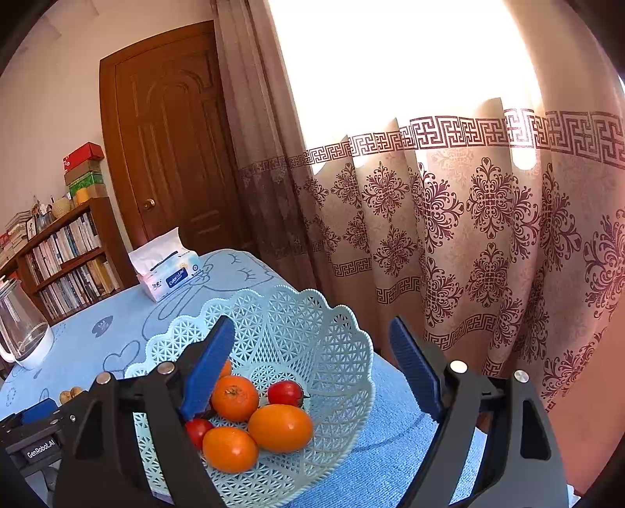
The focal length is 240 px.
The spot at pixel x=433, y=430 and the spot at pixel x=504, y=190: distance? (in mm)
398
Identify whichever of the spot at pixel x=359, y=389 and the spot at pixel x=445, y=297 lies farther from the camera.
spot at pixel x=445, y=297
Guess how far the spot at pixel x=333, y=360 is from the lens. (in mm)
185
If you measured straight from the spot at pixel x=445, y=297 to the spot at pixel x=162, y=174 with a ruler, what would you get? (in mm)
1448
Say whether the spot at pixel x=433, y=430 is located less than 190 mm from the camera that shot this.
Yep.
